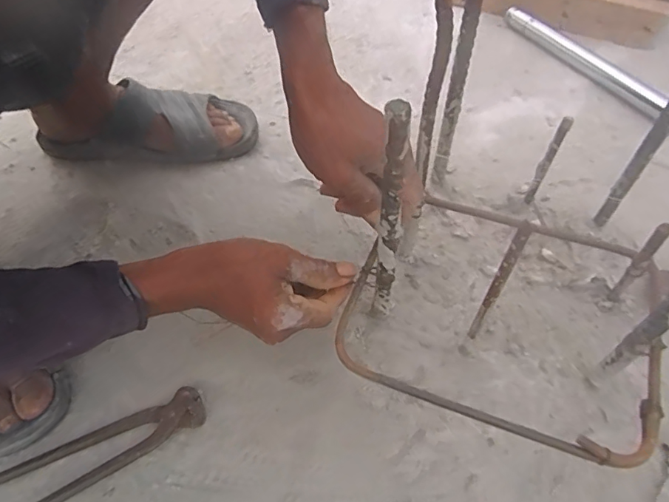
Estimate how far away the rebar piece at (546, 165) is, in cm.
47.7
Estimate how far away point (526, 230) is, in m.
0.350
